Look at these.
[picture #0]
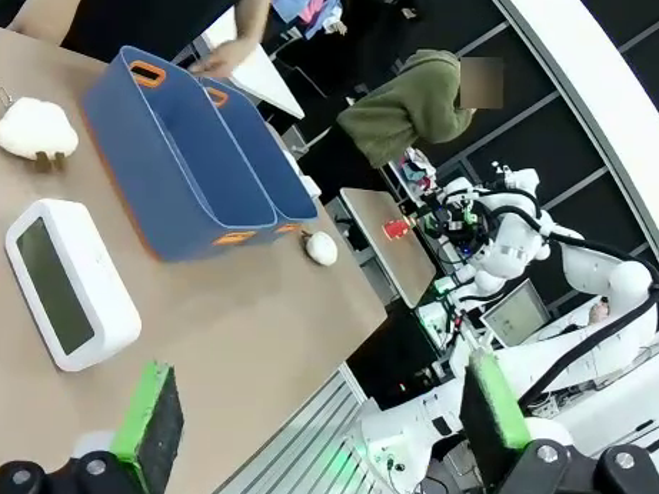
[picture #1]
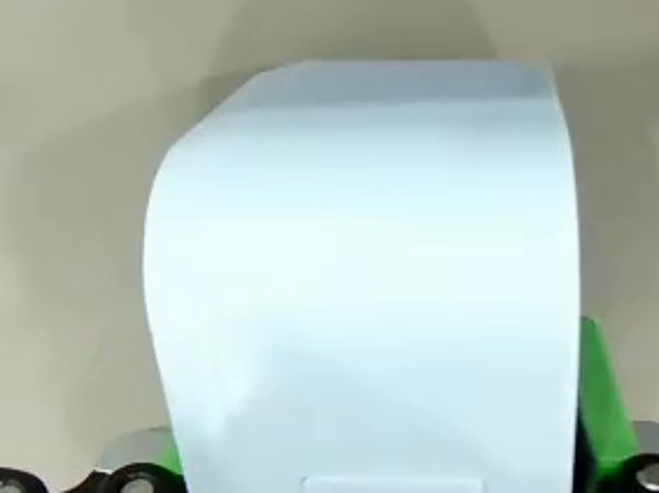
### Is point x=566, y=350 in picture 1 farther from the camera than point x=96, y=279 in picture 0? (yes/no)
No.

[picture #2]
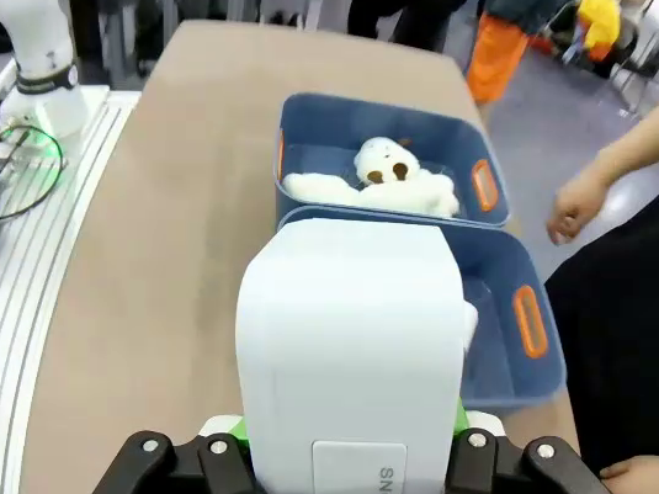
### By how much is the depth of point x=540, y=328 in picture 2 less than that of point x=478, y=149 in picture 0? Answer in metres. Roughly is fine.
3.3 m.

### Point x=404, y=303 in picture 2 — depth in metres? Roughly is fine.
0.1 m.

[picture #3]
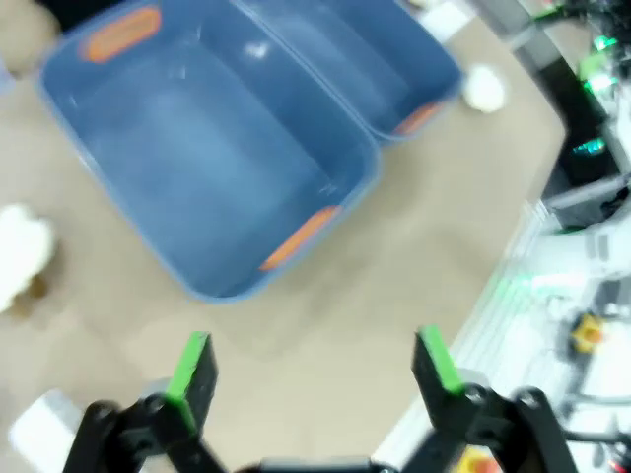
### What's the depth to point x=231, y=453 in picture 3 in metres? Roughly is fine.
0.3 m.

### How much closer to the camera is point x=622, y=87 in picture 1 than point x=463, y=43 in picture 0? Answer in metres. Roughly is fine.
3.4 m.

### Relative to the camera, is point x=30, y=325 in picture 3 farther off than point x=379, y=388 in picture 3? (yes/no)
No.

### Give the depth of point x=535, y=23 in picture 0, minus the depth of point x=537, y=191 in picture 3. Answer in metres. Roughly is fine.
2.7 m.

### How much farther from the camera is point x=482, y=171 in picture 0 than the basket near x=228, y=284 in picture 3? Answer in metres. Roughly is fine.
3.4 m.

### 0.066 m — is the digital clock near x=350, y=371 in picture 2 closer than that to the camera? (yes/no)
No.

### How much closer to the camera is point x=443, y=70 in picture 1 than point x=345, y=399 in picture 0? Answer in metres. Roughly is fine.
1.0 m.

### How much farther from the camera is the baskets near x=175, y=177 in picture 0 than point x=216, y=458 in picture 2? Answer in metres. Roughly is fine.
0.5 m.

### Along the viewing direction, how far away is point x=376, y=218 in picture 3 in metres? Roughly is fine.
0.4 m.

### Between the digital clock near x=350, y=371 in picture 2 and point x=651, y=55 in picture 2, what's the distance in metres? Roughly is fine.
3.5 m.

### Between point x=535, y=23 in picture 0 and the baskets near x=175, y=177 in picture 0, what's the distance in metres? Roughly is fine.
3.5 m.

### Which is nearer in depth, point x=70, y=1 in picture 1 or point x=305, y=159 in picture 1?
Point x=305, y=159 in picture 1.

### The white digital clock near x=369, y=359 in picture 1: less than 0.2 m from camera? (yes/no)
Yes.

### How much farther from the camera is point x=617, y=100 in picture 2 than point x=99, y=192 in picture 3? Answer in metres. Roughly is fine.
2.6 m.

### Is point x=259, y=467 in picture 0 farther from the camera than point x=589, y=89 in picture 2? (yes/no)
No.

